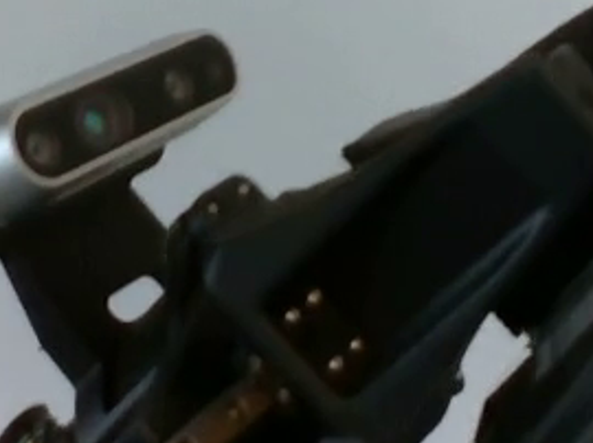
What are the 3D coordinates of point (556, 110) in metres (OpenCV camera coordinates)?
(0.044, -0.019, 0.225)

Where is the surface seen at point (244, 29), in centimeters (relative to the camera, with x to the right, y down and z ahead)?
(-2.5, -9.2, 63.2)

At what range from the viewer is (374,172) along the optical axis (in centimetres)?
23.3

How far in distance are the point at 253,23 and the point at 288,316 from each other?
0.407 m

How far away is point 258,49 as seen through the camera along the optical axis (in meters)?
0.633

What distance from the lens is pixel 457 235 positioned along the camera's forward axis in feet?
0.762

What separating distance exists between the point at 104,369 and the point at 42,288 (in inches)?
1.01

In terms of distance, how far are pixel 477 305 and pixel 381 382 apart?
22 mm

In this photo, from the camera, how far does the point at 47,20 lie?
2.211 ft

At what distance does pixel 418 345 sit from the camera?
236mm

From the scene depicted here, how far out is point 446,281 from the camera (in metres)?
0.234

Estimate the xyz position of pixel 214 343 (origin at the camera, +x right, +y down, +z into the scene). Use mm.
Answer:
(-15, 22, 241)

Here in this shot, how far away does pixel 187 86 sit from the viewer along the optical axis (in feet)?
1.101

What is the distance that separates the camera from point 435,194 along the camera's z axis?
0.760ft

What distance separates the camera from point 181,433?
9.44 inches

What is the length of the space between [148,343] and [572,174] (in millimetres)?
97

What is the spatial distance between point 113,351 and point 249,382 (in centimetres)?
6.4
